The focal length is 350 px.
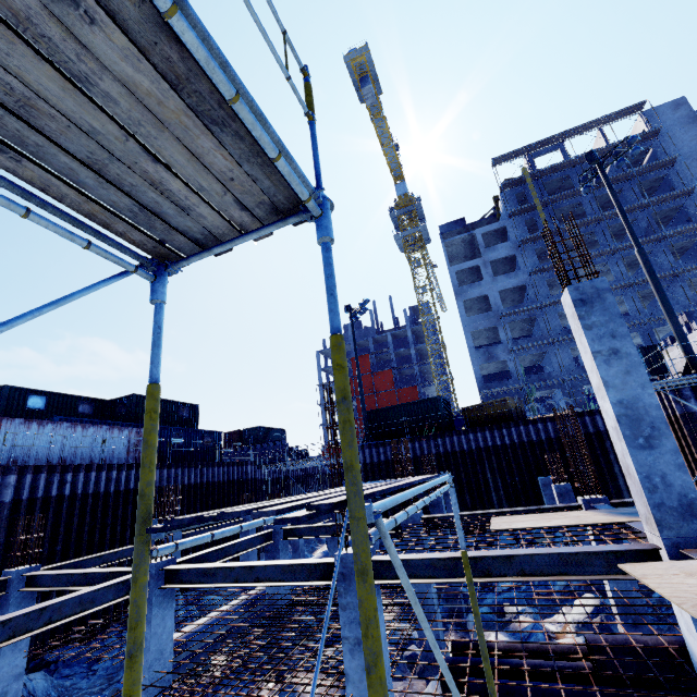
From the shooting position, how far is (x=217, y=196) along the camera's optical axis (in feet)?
7.55

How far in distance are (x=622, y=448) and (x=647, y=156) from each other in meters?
51.4

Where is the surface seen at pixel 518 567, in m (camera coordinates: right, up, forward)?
(2.72, -3.50, 5.56)

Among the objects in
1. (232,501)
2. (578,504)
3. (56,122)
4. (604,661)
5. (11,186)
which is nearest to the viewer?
(56,122)

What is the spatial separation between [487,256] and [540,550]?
40.9 m

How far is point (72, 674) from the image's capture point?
488 inches

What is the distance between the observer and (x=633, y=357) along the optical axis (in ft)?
18.1

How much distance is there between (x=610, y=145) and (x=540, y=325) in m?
21.2

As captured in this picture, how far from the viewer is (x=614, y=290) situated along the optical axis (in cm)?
3525

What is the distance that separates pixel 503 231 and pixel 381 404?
1375 inches

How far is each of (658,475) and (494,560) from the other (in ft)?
8.95

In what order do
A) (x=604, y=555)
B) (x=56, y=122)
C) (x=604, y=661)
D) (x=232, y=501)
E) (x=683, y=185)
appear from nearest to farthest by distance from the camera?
(x=56, y=122) < (x=604, y=555) < (x=604, y=661) < (x=232, y=501) < (x=683, y=185)

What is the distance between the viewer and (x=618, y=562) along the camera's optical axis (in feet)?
16.9

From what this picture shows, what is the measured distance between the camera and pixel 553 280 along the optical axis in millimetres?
40125

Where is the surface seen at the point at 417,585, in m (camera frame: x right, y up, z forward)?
(2.01, -6.89, 10.13)

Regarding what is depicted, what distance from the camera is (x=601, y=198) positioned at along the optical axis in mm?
39938

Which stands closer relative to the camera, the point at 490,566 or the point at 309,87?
the point at 309,87

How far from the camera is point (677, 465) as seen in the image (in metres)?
4.98

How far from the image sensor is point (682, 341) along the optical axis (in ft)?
44.6

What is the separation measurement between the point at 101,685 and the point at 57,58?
56.6ft

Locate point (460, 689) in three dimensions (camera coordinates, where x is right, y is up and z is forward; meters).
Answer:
(2.38, -7.27, 7.42)

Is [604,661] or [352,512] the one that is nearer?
[352,512]
